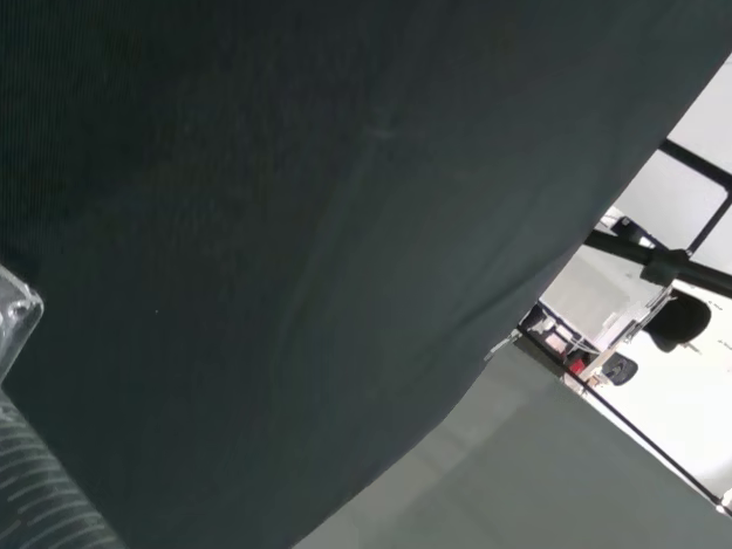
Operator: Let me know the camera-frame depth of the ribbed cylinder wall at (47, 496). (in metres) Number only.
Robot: 0.146
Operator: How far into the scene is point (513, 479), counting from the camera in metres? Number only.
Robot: 2.095
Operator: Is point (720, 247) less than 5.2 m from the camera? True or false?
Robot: True.
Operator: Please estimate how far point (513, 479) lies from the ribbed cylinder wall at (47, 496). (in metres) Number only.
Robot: 2.085
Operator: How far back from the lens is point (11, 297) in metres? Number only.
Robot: 0.161
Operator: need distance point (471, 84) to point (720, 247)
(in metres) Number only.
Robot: 2.267
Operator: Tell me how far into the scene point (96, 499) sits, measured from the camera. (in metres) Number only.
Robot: 0.290
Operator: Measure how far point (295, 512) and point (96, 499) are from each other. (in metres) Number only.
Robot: 0.363
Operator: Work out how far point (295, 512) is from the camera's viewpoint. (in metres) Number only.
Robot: 0.631
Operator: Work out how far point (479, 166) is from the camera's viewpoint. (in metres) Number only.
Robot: 0.346
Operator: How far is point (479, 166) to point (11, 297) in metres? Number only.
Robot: 0.235
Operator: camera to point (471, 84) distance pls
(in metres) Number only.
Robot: 0.273
